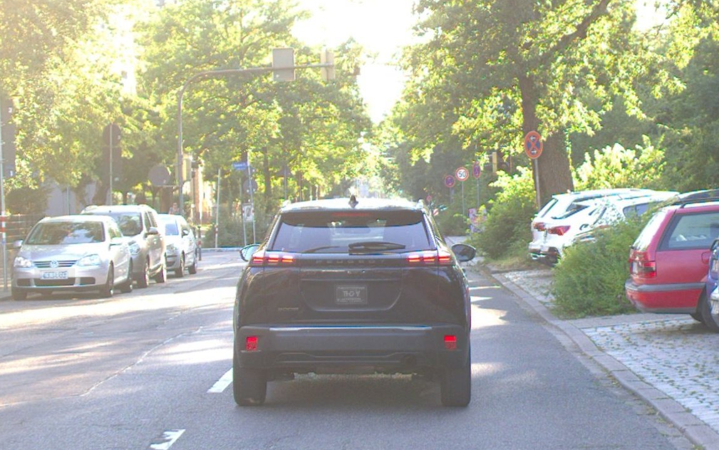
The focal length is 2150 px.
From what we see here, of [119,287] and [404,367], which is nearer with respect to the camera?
[404,367]

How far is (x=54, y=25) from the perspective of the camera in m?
41.0

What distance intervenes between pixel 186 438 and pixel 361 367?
1781 millimetres

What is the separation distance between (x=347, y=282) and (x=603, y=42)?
94.3ft

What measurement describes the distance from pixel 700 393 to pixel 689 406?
3.48 ft

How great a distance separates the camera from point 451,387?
1542cm

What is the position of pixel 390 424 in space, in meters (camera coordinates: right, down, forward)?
(0.21, 1.34, 14.46)

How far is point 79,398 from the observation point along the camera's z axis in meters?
16.5

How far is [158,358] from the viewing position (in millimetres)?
20799

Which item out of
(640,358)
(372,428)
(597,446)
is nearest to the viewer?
(597,446)

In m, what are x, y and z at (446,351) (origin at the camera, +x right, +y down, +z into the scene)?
(0.61, 0.88, 14.98)

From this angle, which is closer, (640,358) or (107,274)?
(640,358)

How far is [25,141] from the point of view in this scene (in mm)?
40729

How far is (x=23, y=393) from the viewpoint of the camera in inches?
672

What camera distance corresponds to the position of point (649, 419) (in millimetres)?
15256

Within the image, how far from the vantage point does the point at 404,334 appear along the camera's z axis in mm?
14875

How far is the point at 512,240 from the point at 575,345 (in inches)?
1127

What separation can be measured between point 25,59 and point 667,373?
2657cm

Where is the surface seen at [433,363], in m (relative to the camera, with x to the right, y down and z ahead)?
(0.52, 0.97, 15.01)

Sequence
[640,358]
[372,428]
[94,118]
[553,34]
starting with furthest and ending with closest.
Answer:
[94,118], [553,34], [640,358], [372,428]

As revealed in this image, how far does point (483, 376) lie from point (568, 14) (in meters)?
26.9

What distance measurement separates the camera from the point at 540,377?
60.5 ft

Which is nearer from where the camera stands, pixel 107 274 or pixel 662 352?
pixel 662 352
